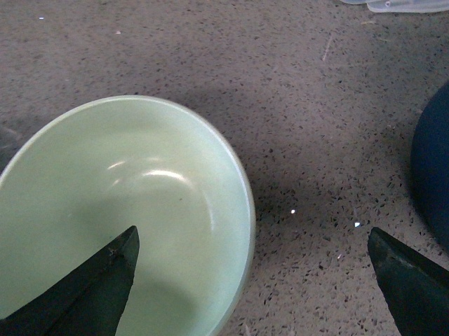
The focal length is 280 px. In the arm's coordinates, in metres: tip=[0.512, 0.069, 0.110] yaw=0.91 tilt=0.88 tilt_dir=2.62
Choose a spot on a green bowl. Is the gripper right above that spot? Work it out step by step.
Green bowl: pixel (121, 162)
Where the gripper would land: (250, 238)
Gap right in the image ≈ -0.081 m
Gap up in the image ≈ 0.050 m
Image right, in the arm's axes = (cos(yaw), sin(yaw)) = (cos(0.91), sin(0.91)) = (0.614, 0.790)
Image up, in the arm's axes = (-sin(yaw), cos(yaw)) = (-0.790, 0.614)
Move = gap right × image right + gap up × image up = -0.081 × (0.614, 0.790) + 0.050 × (-0.790, 0.614) = (-0.089, -0.033) m
New position = tip + move = (0.512, 0.069) + (-0.089, -0.033) = (0.423, 0.036) m
Length of the move = √((-0.089)² + (-0.033)²) = 0.095 m
Lined up (within 0.02 m)? 0.095 ≥ 0.02, so no
